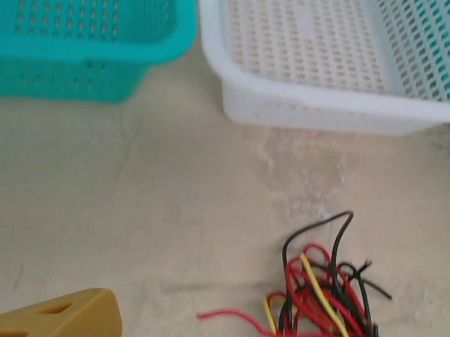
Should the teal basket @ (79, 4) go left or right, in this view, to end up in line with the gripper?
Right.
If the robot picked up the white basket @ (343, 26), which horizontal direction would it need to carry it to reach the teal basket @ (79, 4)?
Left.
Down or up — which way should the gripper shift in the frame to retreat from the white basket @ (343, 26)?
Down.
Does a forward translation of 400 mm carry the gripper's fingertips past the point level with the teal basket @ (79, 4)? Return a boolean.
True
